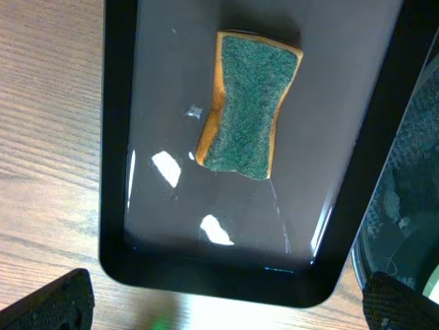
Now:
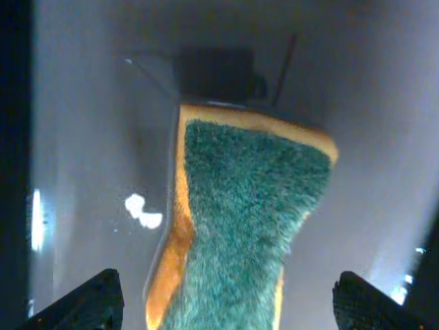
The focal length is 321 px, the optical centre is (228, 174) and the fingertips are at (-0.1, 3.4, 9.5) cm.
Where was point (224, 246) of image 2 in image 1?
[241, 109]
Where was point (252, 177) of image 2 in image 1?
[256, 69]
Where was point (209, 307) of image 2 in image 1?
[232, 145]
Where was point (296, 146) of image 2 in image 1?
[278, 49]
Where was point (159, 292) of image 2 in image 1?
[205, 139]
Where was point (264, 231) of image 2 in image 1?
[262, 98]
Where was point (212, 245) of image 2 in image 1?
[235, 105]
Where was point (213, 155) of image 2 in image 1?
[235, 54]
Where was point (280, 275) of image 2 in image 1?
[271, 124]
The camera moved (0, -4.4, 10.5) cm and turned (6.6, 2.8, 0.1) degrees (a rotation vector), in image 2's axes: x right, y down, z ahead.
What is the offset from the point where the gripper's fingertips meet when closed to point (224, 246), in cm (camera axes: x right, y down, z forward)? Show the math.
Match in image 1: (241, 109)
Lens distortion: small
With the camera's turn undone = (241, 109) rotated by (-6.6, -2.8, -0.1) degrees = (225, 147)
Parallax in y = 147 - 246 = -99 px
Pixels from centre = 147 - 174 = -27 px
Depth = (focal length * move down - pixels from centre * move ahead) / parallax = (321 * (-4.4) - (-27) * 10.5) / (-99) = (-1412.4 - (-283.5)) / (-99) = -1128.9 / (-99) = 11.4 cm
Right of the camera = (x - centre x) * depth / focal length = (224 - 228) * 11.4 / 321 = -0.1 cm
Down from the camera = (y - centre y) * depth / focal length = (246 - 174) * 11.4 / 321 = 2.6 cm
Offset = (right, down, depth) - fingertips = (-0.1, 2.6, 11.4) - (-0.1, 3.4, 9.5) = (0.0, -0.8, 1.9) cm
Between the fingers? no
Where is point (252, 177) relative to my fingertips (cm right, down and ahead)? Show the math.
Match in image 1: (256, 69)
Lens distortion: small
With the camera's turn undone = (256, 69) rotated by (-6.6, -2.8, -0.1) degrees = (239, 109)
Parallax in y = 109 - 177 = -68 px
Pixels from centre = 109 - 174 = -65 px
Depth = (focal length * move down - pixels from centre * move ahead) / parallax = (321 * (-4.4) - (-65) * 10.5) / (-68) = (-1412.4 - (-682.5)) / (-68) = -729.9 / (-68) = 10.7 cm
Right of the camera = (x - centre x) * depth / focal length = (252 - 228) * 10.7 / 321 = 0.8 cm
Down from the camera = (y - centre y) * depth / focal length = (177 - 174) * 10.7 / 321 = 0.1 cm
Offset = (right, down, depth) - fingertips = (0.8, 0.1, 10.7) - (-0.1, 3.4, 9.5) = (0.9, -3.3, 1.2) cm
Between the fingers? no
